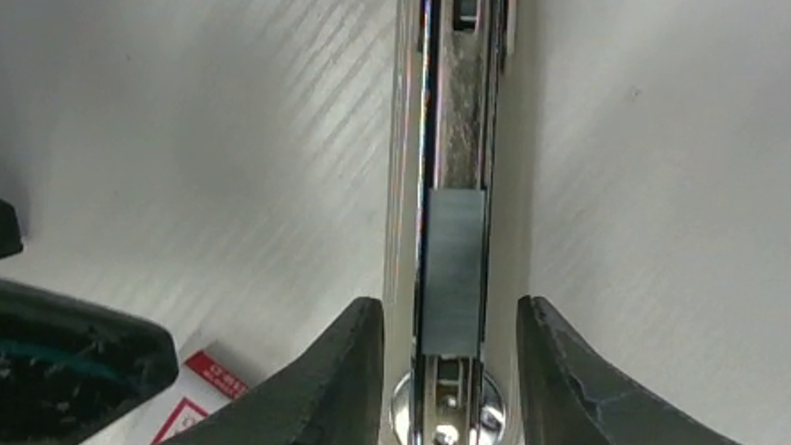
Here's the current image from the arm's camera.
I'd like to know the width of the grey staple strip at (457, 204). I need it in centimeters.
1.2
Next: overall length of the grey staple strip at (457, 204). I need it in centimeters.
3.5
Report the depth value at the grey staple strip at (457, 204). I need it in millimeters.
159
